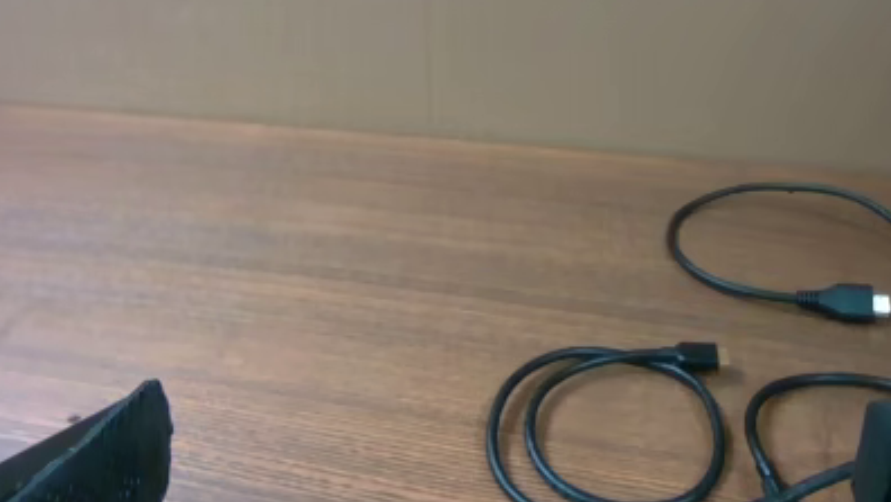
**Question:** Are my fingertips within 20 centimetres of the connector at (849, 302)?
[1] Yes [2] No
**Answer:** 2

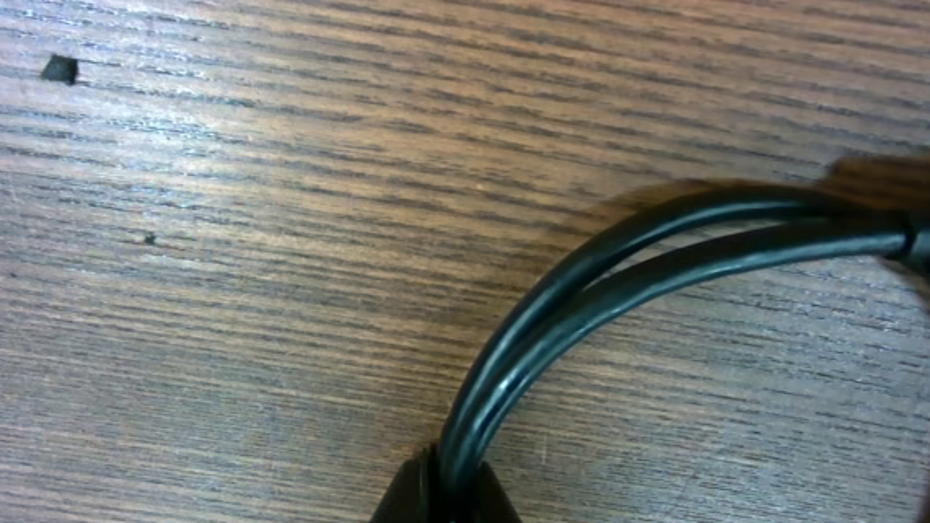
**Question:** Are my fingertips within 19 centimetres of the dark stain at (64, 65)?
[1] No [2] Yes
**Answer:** 2

